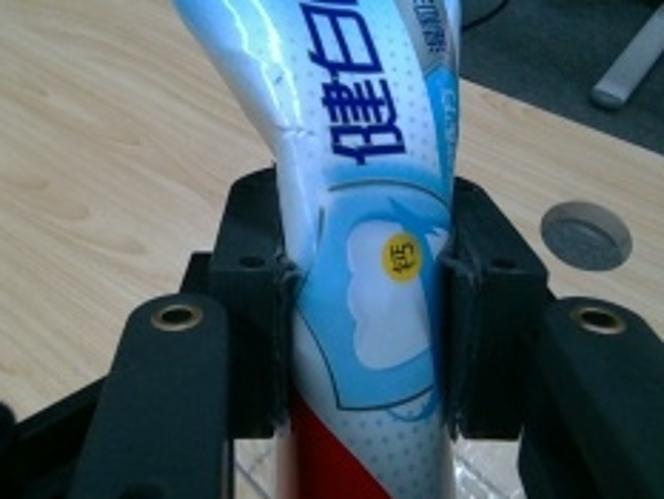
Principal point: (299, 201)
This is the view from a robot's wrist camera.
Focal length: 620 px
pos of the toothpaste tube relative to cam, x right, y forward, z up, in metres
(0.010, 0.086, 0.002)
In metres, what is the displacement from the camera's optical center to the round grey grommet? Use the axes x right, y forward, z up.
(0.164, 0.353, -0.021)
